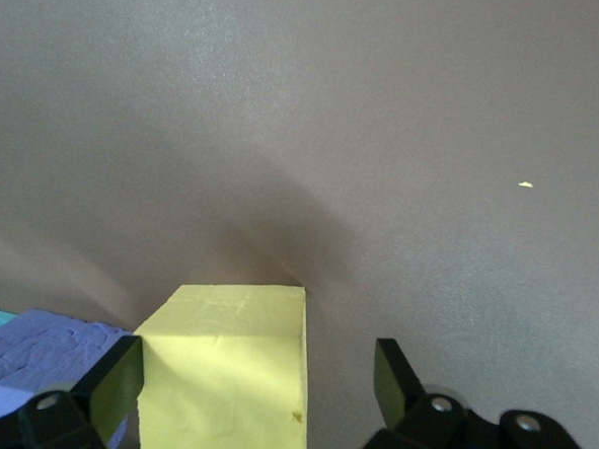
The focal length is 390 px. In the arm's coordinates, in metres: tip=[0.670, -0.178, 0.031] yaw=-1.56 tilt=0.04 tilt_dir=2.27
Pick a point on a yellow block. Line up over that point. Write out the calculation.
Yellow block: pixel (226, 345)
Spot straight below the gripper: (260, 358)
Error right in the picture ≈ -0.009 m
Error up in the picture ≈ 0.017 m
Picture right, in the arm's axes = (cos(yaw), sin(yaw)) = (cos(-1.56), sin(-1.56)) = (0.011, -1.000)
Picture up, in the arm's axes = (-sin(yaw), cos(yaw)) = (1.000, 0.011)
Move = error right × picture right + error up × picture up = -0.009 × (0.011, -1.000) + 0.017 × (1.000, 0.011) = (0.017, 0.009) m
New position = tip + move = (0.670, -0.178) + (0.017, 0.009) = (0.687, -0.169) m
Distance to move = √(0.017² + 0.009²) = 0.019 m
Lined up before moving (within 0.02 m)? 0.019 < 0.02, so yes
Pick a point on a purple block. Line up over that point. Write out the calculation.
Purple block: pixel (42, 352)
Spot straight below the gripper: (260, 358)
Error right in the picture ≈ -0.096 m
Error up in the picture ≈ 0.001 m
Picture right, in the arm's axes = (cos(yaw), sin(yaw)) = (cos(-1.56), sin(-1.56)) = (0.011, -1.000)
Picture up, in the arm's axes = (-sin(yaw), cos(yaw)) = (1.000, 0.011)
Move = error right × picture right + error up × picture up = -0.096 × (0.011, -1.000) + 0.001 × (1.000, 0.011) = (0.000, 0.096) m
New position = tip + move = (0.670, -0.178) + (0.000, 0.096) = (0.670, -0.082) m
Distance to move = √(0.000² + 0.096²) = 0.096 m
Lined up before moving (within 0.02 m)? 0.096 ≥ 0.02, so no
